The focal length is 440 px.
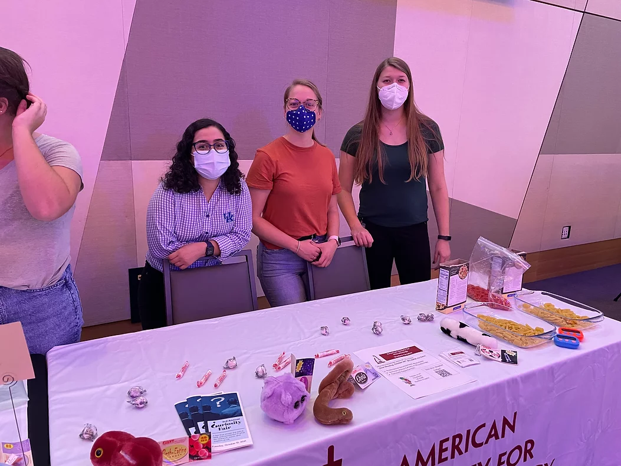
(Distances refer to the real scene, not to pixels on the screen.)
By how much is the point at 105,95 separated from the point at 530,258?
3.87 metres

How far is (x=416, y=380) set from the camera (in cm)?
116

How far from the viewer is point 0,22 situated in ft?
6.76

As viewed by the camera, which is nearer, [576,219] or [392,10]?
[392,10]

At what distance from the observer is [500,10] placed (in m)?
3.49

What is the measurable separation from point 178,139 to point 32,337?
1.57 metres

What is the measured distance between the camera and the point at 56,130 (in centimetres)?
229

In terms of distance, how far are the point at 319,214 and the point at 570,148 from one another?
3373 mm

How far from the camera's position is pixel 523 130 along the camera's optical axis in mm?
3883

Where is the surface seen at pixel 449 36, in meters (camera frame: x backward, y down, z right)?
(-3.33, -1.50, 1.06)

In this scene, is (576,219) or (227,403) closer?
(227,403)

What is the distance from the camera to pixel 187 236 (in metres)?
1.70

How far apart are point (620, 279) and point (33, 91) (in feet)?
16.7

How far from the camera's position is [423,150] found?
2088 millimetres

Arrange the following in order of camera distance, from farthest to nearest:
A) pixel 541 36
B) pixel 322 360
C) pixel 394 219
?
pixel 541 36 → pixel 394 219 → pixel 322 360

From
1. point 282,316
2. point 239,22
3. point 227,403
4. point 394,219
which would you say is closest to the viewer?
point 227,403

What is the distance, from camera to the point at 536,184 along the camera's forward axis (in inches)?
162

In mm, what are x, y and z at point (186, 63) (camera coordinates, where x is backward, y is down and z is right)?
(-2488, -968, -710)

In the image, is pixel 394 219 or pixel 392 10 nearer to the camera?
pixel 394 219

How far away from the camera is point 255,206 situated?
1908 millimetres

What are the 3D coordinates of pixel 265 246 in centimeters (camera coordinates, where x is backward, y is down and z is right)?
(-199, 6, -21)

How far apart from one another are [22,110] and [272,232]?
3.25ft

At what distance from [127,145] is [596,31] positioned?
13.7ft
